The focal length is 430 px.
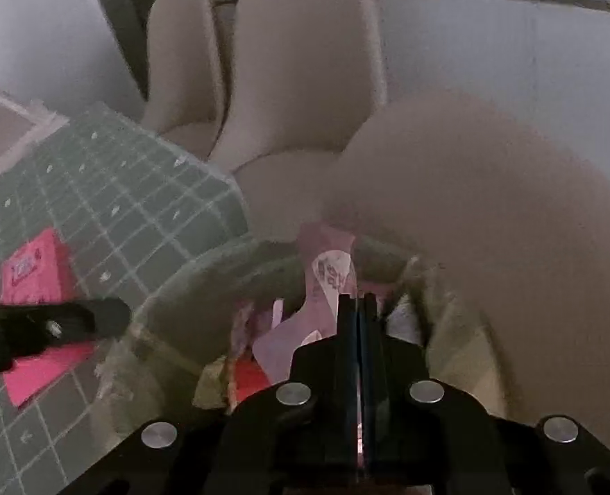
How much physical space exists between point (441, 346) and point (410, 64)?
858 millimetres

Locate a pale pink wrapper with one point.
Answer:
(325,291)

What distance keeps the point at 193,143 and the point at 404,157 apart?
1053 mm

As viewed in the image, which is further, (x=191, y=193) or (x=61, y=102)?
(x=61, y=102)

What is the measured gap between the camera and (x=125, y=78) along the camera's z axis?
211.2 centimetres

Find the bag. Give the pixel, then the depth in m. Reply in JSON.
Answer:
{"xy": [171, 312], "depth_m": 0.267}

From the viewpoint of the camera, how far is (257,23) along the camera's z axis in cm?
86.8

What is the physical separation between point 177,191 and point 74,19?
2.01 meters

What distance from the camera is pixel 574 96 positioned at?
0.70 meters

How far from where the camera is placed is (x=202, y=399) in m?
0.28

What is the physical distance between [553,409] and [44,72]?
2.38 meters

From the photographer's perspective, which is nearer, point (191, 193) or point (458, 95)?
point (458, 95)

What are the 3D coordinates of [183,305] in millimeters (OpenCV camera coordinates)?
(-80, 39, 274)

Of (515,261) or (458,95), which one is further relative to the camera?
(458,95)

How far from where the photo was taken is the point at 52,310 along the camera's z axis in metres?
0.15

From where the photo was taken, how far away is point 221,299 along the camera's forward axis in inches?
11.61

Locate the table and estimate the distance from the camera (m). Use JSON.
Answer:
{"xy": [109, 184], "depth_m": 0.513}

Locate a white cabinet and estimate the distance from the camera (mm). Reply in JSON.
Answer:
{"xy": [560, 33], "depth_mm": 626}

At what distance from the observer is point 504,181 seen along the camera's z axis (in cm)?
19.4

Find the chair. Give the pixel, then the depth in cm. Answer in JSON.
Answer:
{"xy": [595, 256], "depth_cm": 14.5}

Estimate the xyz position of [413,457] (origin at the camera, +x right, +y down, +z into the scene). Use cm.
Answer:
(1.8, 3.8, 6.9)

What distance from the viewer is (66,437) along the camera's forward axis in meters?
0.27
